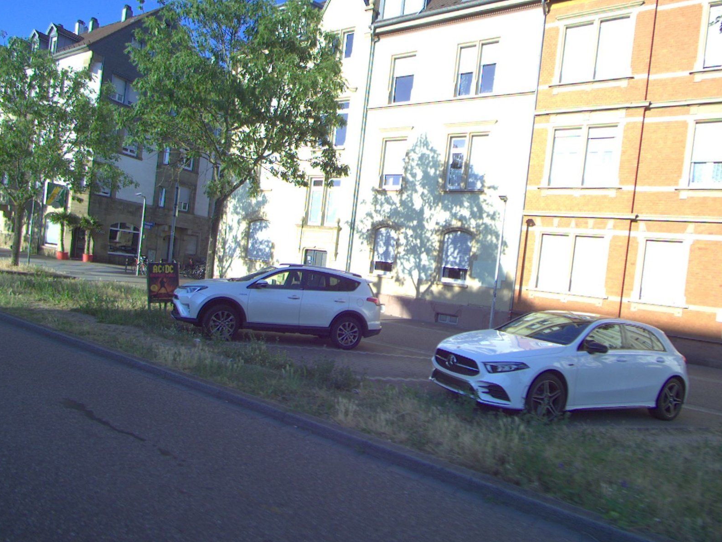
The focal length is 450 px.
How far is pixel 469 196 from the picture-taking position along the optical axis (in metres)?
17.4

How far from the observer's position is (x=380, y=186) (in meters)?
19.8

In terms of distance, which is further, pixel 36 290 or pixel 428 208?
pixel 428 208

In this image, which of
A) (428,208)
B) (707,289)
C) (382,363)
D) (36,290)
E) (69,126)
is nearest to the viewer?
(382,363)

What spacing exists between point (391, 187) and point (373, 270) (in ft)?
11.8

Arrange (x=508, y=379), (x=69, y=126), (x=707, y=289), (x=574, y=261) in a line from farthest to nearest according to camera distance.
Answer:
(x=69, y=126) > (x=574, y=261) > (x=707, y=289) > (x=508, y=379)

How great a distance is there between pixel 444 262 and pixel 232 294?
1086 cm

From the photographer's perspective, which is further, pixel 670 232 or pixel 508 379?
pixel 670 232

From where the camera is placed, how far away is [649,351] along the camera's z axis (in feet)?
21.5

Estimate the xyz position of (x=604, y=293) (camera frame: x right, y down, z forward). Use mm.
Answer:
(8035, 709, 14536)

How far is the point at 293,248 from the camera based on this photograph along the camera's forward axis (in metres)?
21.9

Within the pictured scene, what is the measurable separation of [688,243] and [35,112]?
921 inches

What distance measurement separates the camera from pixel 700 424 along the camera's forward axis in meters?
6.75

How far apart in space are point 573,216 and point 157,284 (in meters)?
12.9

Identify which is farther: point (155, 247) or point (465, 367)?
point (155, 247)

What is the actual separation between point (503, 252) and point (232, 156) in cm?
996

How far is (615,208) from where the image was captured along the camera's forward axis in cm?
1455

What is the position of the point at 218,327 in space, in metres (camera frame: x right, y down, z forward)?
(-2.77, 1.06, 8.88)

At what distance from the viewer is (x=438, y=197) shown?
18.2 m

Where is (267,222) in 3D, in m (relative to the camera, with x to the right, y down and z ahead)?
(-4.84, -2.41, 23.63)

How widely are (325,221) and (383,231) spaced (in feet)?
10.1

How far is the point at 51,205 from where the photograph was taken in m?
34.1

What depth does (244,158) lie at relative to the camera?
38.6ft
